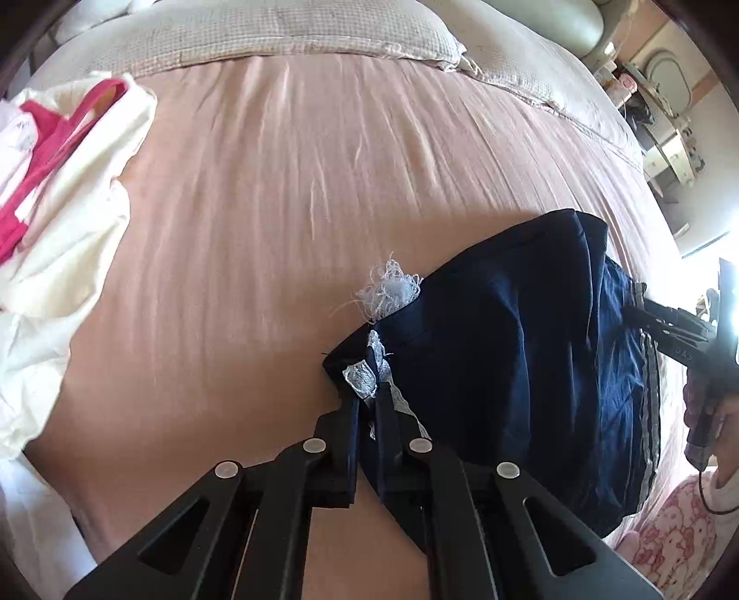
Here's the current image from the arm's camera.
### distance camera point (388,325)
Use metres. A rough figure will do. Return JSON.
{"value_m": 0.12}

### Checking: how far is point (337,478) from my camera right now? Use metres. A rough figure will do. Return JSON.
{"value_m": 0.07}

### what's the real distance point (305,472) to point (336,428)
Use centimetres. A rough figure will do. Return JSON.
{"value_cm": 2}

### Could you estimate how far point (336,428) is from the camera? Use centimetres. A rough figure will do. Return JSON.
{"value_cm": 8}

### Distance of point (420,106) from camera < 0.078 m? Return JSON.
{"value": false}

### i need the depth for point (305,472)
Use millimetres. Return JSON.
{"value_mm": 66}

